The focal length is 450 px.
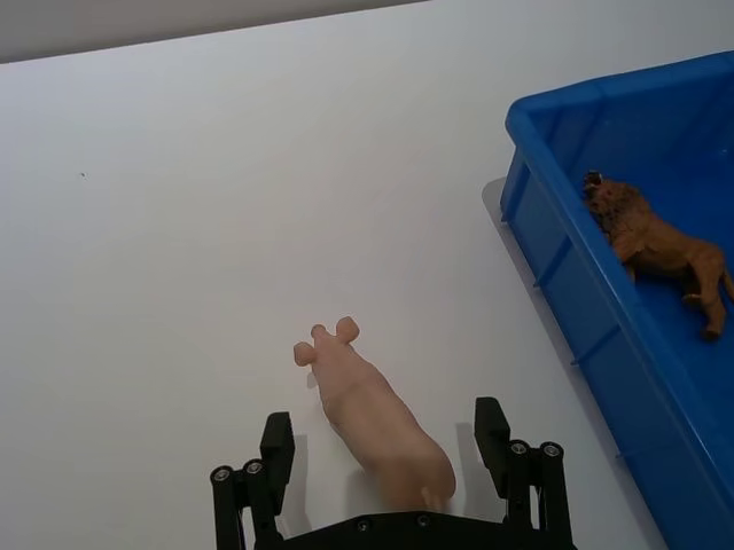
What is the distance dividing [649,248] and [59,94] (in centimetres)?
34.4

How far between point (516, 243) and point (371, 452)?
142 mm

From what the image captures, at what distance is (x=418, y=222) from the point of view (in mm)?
249

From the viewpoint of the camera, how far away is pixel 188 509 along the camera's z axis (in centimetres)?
19.6

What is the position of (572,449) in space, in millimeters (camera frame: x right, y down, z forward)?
(100, 84, 217)

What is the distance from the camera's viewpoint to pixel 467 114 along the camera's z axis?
279 mm

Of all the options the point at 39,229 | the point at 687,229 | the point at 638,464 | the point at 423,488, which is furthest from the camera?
the point at 687,229

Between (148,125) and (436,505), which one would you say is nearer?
(436,505)

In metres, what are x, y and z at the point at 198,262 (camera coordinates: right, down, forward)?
(-0.085, -0.007, 0.230)

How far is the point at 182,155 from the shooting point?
252 mm

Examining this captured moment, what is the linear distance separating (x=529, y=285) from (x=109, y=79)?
27.6 centimetres

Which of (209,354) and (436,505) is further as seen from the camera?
(209,354)

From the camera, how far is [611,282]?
0.572 ft

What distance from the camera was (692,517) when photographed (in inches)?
6.89

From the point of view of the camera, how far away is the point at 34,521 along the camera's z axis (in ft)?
0.62

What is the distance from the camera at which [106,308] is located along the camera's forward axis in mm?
219

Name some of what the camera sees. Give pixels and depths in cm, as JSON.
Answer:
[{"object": "pink doll", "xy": [359, 391], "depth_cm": 19.0}, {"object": "box", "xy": [547, 234], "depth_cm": 21.8}, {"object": "brown doll", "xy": [661, 246], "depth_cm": 23.3}, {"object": "table", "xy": [172, 229], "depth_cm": 23.5}]

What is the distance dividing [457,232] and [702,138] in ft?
0.51
